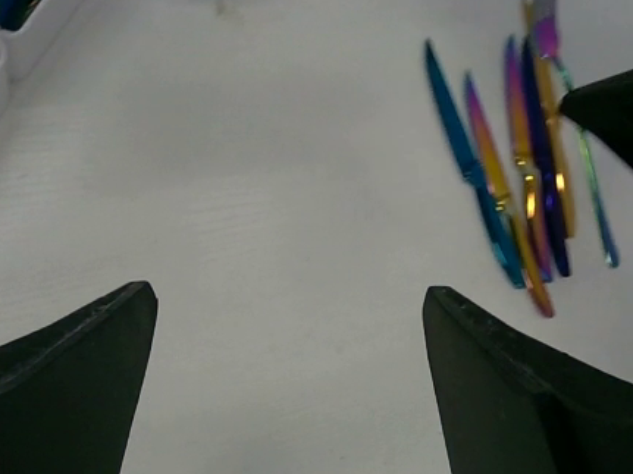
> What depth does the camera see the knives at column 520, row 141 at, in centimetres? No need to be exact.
Approximately 48 centimetres
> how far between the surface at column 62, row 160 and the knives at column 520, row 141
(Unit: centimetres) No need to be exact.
Approximately 36 centimetres
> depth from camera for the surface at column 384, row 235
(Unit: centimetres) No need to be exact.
Approximately 42 centimetres
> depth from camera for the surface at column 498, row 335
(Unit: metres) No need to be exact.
Approximately 0.11 metres
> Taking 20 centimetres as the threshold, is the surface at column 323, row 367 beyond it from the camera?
Yes
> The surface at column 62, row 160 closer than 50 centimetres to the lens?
Yes
